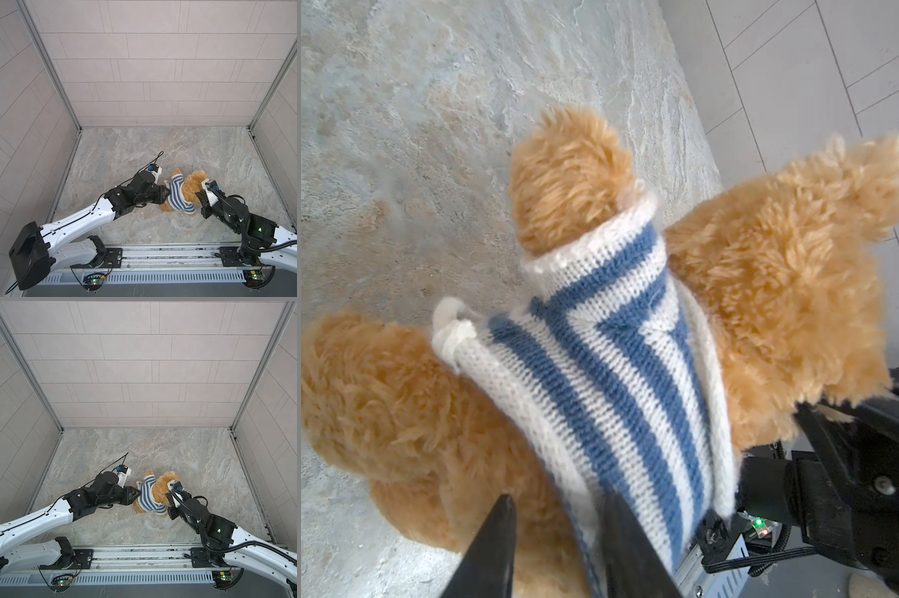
alignment offset from the gripper axis to the shirt @ (615, 388) - 0.7 in to the right, 1.1 in up
axial distance tip to the shirt @ (615, 388) - 0.6 in
